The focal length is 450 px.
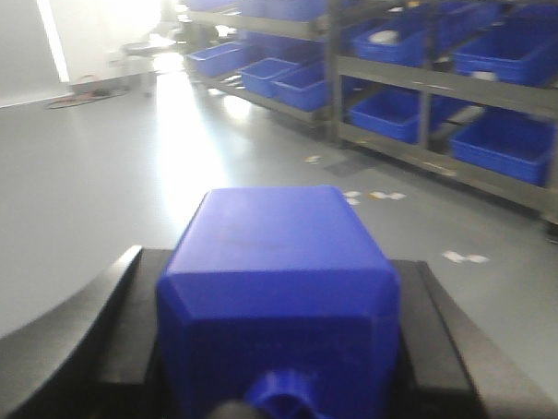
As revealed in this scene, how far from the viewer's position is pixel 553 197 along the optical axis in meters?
1.779

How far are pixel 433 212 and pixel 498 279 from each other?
0.471 m

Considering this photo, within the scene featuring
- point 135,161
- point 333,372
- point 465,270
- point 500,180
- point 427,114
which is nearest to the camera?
point 333,372

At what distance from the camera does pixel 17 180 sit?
270.3 centimetres

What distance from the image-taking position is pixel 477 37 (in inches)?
81.12

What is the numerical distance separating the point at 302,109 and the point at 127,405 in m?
2.826

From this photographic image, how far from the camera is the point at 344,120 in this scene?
2.713 m

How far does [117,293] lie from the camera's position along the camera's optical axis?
9.1cm

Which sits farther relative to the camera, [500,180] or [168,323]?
[500,180]

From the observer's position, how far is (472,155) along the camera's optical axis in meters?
2.093

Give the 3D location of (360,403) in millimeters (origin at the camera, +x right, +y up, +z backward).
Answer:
(14, -32, -78)

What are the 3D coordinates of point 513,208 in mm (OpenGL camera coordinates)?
(996, 7, -1970)

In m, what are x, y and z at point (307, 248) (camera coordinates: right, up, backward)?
(0.005, -0.007, -0.085)

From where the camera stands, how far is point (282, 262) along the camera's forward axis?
0.265 ft

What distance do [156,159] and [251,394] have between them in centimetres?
287.7

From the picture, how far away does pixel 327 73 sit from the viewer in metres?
2.649

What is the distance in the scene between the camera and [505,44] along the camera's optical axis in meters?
2.091

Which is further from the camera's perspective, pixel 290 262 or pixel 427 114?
pixel 427 114

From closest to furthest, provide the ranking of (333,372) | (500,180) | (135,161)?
(333,372) < (500,180) < (135,161)

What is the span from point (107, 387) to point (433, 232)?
6.188 feet

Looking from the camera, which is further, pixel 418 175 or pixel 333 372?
pixel 418 175

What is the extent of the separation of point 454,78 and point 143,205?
5.203 ft

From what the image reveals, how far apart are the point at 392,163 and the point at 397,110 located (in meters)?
0.341
